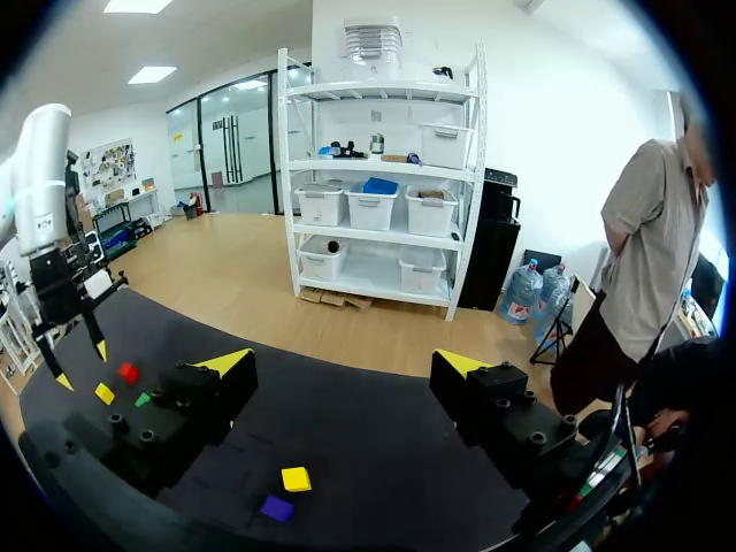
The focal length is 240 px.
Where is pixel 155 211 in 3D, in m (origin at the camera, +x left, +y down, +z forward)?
(3.646, -1.053, 3.350)

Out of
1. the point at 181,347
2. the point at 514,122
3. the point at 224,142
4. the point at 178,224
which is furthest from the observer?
the point at 178,224

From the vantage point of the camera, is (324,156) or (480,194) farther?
(324,156)

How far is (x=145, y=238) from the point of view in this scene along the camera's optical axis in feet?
9.690

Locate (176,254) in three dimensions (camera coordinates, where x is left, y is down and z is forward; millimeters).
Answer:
(2165, -158, 2440)

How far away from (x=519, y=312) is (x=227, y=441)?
1806 millimetres

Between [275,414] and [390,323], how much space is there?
1.297 metres

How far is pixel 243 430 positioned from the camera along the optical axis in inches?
11.13

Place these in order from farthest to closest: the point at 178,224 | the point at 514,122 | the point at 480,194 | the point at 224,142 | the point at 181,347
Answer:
the point at 178,224 > the point at 224,142 > the point at 514,122 > the point at 480,194 > the point at 181,347

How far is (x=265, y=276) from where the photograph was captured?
2042 mm

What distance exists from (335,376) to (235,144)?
3.878 m

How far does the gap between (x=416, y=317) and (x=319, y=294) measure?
71.8cm

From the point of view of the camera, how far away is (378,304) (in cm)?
173.2

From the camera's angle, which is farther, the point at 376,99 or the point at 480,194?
the point at 376,99

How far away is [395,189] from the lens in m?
1.468

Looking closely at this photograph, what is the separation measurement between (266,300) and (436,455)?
169.1cm

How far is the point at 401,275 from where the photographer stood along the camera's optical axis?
1539mm

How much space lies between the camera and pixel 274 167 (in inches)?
126.08

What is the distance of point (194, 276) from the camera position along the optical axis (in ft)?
6.652

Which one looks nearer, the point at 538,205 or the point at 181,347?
the point at 181,347

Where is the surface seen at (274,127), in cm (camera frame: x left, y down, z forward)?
(107.9, -196.1, 286.3)

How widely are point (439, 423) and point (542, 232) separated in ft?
6.435

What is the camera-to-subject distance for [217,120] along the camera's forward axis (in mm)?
2916
